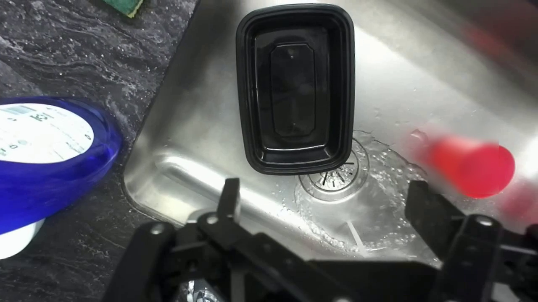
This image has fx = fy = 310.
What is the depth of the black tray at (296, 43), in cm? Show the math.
Physical span ≈ 15.2 cm
Edges: (238, 90), (353, 88)
Apparent span = √((353 - 238)² + (90 - 88)²) = 115 px
Depth = focal length · physical span / apparent span = 310 · 15.2 / 115 = 41.0 cm
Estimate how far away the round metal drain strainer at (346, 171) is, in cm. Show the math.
Physical span ≈ 10.9 cm
Edges: (311, 195), (367, 157)
Apparent span = √((367 - 311)² + (195 - 157)²) = 68 px
Depth = focal length · physical span / apparent span = 310 · 10.9 / 68 = 49.7 cm
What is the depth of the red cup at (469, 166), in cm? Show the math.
Physical span ≈ 7.4 cm
Edges: (464, 194), (475, 140)
Apparent span = √((475 - 464)² + (194 - 140)²) = 55 px
Depth = focal length · physical span / apparent span = 310 · 7.4 / 55 = 41.7 cm
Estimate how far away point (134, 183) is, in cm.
37.8
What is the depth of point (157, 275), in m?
0.088
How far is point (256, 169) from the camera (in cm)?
43.8
